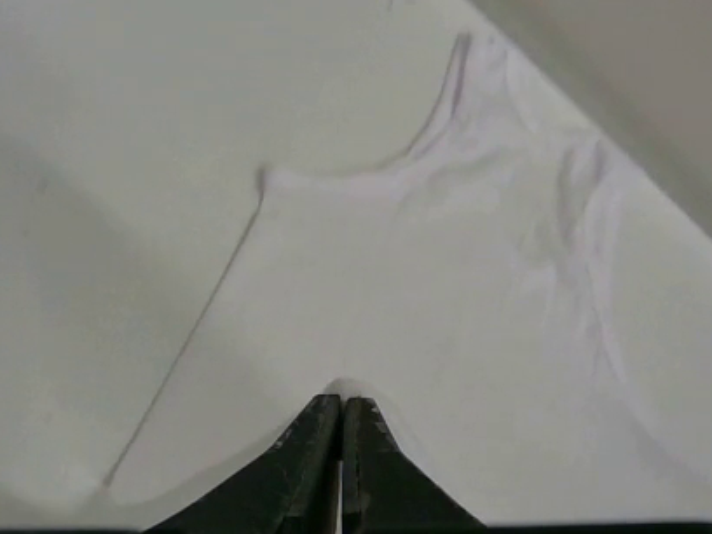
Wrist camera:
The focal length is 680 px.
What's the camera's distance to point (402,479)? 9.3 cm
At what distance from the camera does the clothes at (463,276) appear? 45.0 cm
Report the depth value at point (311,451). 10.6 cm
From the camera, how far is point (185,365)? 33.3 cm
